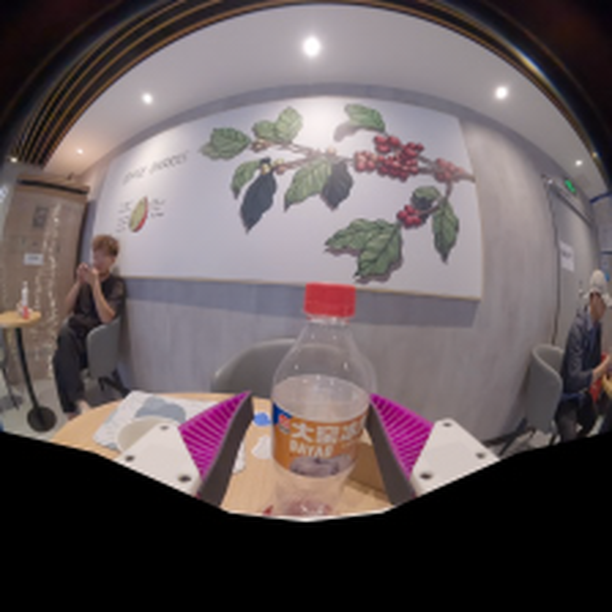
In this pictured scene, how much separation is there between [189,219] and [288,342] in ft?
3.033

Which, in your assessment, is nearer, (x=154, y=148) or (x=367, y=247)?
(x=367, y=247)

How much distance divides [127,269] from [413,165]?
196.7 cm

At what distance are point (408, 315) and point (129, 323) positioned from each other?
6.067 feet

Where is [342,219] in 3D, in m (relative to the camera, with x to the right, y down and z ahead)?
(0.177, -0.410, 1.095)

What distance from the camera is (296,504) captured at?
0.128 meters

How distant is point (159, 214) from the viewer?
1277 mm

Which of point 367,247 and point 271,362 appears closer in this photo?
point 271,362

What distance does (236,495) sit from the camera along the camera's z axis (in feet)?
0.660

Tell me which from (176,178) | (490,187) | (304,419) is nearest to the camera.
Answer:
(304,419)

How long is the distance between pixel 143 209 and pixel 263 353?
1.357 m

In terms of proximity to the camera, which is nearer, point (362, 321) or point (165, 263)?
point (362, 321)

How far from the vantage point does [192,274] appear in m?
1.255

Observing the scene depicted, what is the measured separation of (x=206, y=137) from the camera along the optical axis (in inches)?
46.72

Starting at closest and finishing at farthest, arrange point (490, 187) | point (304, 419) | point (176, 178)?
point (304, 419) → point (490, 187) → point (176, 178)

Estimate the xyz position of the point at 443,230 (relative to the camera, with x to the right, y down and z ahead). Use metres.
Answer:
(0.691, -0.372, 1.015)

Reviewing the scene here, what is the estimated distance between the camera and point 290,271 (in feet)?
3.793

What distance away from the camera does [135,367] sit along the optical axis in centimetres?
144.6

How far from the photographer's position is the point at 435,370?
110.0cm

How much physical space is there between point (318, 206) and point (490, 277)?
3.314ft

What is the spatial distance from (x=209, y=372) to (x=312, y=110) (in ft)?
5.583

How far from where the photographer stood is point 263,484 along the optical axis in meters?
0.230

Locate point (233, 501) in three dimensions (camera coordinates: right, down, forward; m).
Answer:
(-0.083, 0.224, 0.190)
